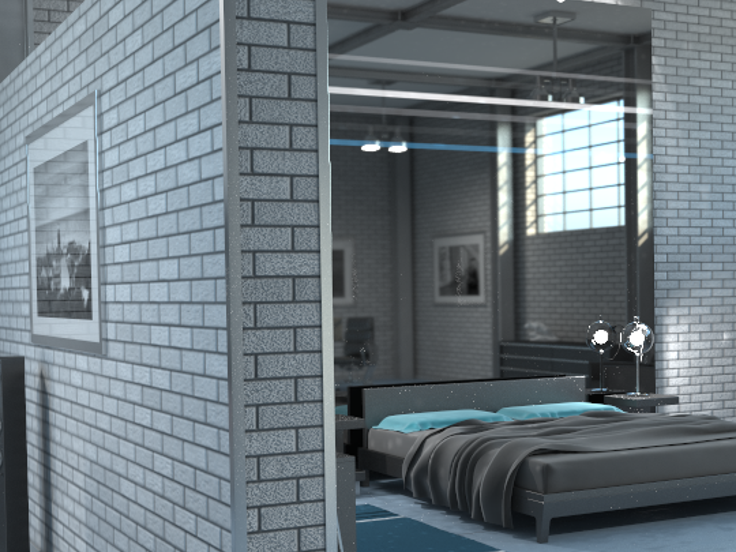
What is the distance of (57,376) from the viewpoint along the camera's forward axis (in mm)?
5535

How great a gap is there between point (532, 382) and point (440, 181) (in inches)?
63.1

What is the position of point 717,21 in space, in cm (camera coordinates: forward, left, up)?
(997, -288, 210)

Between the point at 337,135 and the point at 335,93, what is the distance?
29cm

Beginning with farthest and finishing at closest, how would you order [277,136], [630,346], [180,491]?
[630,346]
[180,491]
[277,136]

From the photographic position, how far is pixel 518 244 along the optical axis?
891 centimetres

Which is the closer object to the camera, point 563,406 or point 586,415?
point 586,415

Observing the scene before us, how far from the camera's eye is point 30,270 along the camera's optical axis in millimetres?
5981

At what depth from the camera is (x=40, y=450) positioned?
596 cm

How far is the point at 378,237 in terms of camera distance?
842 centimetres

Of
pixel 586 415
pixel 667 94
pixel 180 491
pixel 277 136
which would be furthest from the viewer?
pixel 667 94

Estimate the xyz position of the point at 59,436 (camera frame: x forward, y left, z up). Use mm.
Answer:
(5536, 1404, -734)

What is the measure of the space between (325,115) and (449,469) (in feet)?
12.7

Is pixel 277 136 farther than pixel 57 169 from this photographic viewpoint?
No

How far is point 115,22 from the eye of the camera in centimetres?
447

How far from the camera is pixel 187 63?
3699 millimetres

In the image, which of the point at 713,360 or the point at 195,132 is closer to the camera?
the point at 195,132

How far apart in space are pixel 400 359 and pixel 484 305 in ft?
2.58

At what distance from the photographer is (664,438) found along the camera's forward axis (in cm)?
695

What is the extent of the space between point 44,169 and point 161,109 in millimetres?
1865

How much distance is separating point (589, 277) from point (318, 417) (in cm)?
600

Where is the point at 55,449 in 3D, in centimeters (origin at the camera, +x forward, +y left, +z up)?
(563, 145, -80)

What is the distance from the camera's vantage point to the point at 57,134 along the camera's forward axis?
5.34 meters
